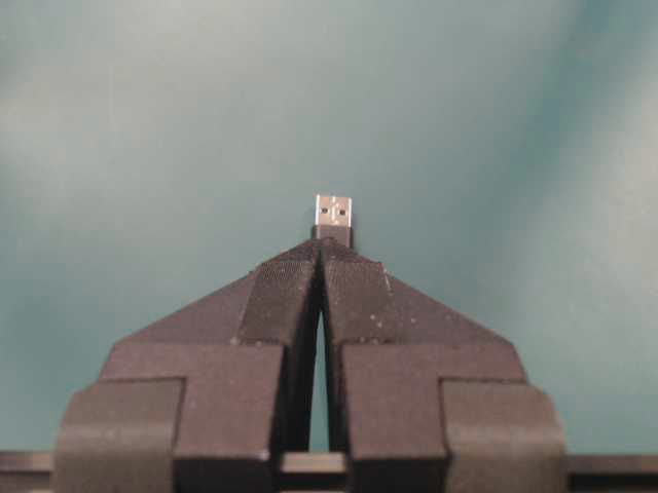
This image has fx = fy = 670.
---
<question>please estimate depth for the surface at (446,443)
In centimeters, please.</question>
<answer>7.3</answer>
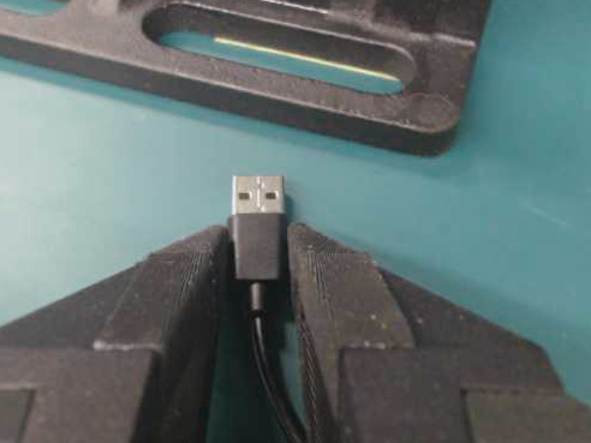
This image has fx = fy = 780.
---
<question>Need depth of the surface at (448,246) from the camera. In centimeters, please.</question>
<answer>16.3</answer>
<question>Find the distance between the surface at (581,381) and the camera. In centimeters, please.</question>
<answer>14.8</answer>
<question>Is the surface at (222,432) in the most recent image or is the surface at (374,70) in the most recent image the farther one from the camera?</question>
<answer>surface at (374,70) in the most recent image</answer>
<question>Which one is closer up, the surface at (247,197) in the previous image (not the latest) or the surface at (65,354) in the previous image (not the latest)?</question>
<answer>surface at (65,354) in the previous image (not the latest)</answer>
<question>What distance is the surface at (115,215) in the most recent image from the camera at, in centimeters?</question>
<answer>16.7</answer>
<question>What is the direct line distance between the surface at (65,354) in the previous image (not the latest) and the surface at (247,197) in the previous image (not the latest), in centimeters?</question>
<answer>7.9</answer>
